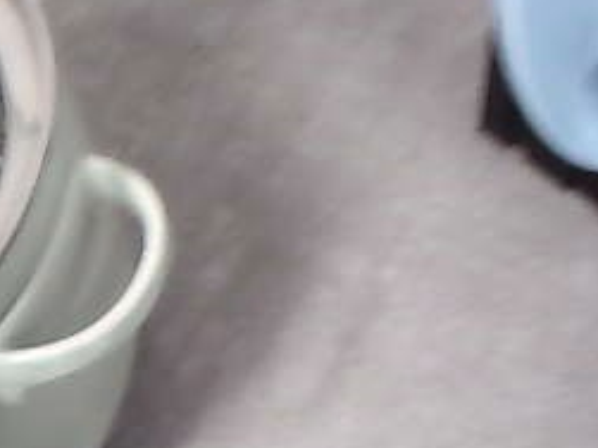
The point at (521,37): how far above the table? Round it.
4 in.
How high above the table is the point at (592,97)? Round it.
2 in.
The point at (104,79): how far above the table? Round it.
0 in.
